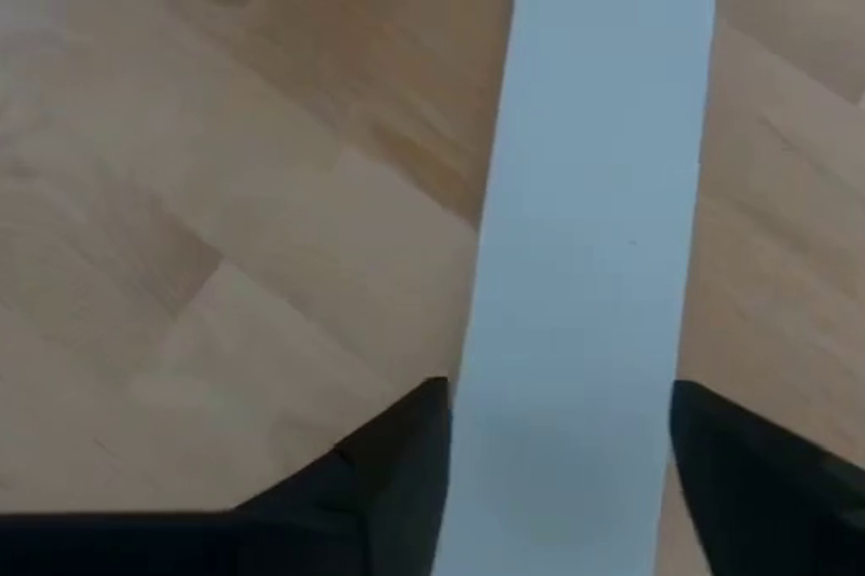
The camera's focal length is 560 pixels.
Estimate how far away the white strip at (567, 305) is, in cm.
14.0
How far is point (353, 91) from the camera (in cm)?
15.6
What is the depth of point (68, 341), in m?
0.148
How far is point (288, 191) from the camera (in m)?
0.152
